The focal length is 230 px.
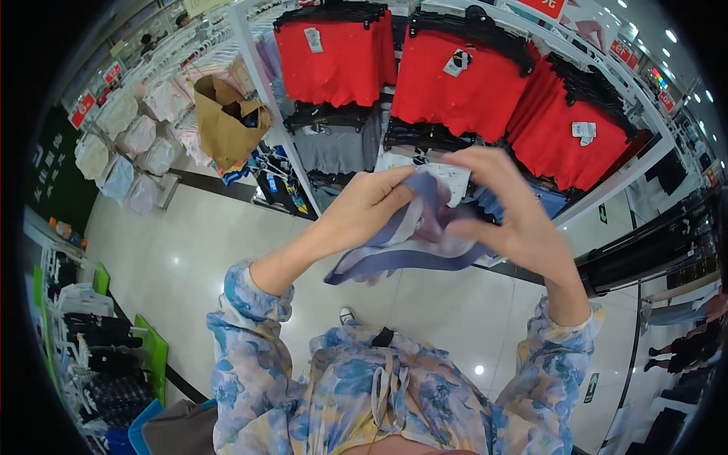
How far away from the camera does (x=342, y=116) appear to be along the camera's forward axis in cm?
68.2

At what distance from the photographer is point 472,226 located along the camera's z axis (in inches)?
8.21

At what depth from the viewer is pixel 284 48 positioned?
452mm

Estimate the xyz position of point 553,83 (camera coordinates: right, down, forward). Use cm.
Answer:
(41.9, -38.0, 34.7)

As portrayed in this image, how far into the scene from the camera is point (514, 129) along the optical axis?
0.552 m

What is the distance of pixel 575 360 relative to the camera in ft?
0.679

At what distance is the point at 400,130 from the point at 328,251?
599mm

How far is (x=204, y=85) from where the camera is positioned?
44.1 centimetres

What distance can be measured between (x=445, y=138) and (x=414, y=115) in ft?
0.577

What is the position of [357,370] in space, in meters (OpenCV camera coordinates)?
(-0.028, 0.157, 0.249)

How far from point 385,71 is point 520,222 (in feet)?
2.043

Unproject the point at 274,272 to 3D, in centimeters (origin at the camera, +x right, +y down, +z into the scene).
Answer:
(-11.9, 3.6, 24.1)

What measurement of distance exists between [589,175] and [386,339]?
0.756 meters

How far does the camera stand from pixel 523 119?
19.39 inches

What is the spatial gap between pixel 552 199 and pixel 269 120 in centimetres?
100.7

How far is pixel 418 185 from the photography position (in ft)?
0.718

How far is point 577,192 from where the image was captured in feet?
2.016
